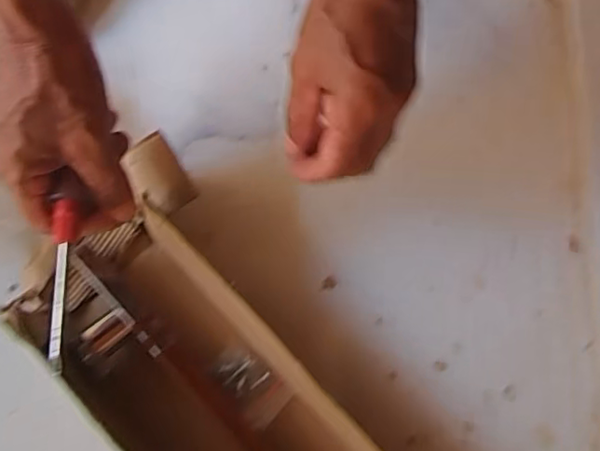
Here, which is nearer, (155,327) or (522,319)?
(155,327)

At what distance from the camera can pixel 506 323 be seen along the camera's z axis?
0.45 m

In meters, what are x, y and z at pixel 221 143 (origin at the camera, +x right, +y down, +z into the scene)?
(-0.063, -0.066, 0.481)

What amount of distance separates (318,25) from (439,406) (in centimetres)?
27.4

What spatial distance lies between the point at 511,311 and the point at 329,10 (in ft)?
0.86

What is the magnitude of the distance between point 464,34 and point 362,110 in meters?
0.24

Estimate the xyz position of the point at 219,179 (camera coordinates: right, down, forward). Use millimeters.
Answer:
(-64, -36, 471)

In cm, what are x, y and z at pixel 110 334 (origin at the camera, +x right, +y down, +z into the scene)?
(-12.6, 7.2, 39.8)

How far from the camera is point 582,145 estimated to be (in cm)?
48.6

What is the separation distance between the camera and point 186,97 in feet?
1.60

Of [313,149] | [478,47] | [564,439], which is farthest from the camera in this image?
[478,47]

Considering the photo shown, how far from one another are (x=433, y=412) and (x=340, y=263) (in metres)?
0.13

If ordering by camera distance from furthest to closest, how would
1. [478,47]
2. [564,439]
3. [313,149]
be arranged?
[478,47]
[564,439]
[313,149]

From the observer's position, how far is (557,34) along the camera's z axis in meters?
0.52

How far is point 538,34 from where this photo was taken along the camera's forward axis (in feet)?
1.71

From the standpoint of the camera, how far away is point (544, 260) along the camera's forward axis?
0.46m

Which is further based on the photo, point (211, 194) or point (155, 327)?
point (211, 194)

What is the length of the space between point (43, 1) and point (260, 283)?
9.28 inches

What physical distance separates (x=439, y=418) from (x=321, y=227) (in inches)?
6.41

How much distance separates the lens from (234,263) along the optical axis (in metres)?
0.45

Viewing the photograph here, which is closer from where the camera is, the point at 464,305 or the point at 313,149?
the point at 313,149

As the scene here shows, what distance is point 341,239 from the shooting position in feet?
1.51

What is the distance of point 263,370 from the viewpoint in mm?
424
